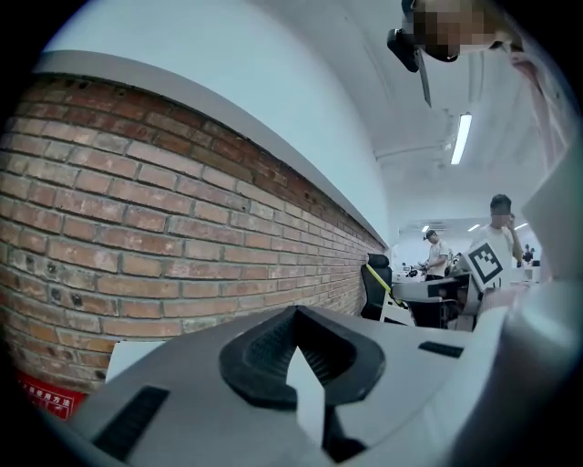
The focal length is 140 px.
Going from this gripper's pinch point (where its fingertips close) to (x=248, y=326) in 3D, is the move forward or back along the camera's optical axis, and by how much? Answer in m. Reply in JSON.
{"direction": "back", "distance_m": 0.028}

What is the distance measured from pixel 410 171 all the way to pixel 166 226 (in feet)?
12.863

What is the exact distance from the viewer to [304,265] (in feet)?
2.300

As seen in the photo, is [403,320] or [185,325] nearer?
[185,325]

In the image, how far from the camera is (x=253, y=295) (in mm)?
477

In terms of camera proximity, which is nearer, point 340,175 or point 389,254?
point 340,175

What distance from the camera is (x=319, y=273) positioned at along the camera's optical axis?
0.801m

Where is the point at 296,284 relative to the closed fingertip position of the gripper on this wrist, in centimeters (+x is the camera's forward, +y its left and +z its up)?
(54.1, -1.0, -18.8)

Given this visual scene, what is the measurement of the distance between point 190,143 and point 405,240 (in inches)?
278.00

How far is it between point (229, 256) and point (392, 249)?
11.299ft

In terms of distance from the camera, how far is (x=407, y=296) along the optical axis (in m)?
0.163

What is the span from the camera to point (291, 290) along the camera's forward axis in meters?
0.626

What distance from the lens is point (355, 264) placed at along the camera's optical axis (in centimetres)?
130.4

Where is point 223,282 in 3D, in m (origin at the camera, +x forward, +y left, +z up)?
(0.400, 0.222, -0.152)

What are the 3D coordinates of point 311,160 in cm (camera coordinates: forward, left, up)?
(52.7, -7.6, 31.2)

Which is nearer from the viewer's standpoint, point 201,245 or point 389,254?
point 201,245

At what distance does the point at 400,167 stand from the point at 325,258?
304.9 centimetres

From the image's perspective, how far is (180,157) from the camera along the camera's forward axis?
11.92 inches

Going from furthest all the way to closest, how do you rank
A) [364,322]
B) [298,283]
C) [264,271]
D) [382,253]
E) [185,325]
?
[382,253] → [298,283] → [264,271] → [185,325] → [364,322]

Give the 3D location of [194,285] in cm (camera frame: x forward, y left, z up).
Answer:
(33.4, 28.3, -14.4)

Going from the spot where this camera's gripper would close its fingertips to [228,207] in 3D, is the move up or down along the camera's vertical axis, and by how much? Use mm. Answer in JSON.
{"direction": "up", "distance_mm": 144}

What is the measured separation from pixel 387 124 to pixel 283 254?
101.02 inches

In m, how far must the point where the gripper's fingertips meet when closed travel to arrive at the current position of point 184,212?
0.395

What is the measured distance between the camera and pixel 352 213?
1068 mm

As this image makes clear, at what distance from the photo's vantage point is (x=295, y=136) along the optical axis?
45.8 cm

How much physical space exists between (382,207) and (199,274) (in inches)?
92.53

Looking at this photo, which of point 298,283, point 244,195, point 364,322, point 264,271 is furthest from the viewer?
point 298,283
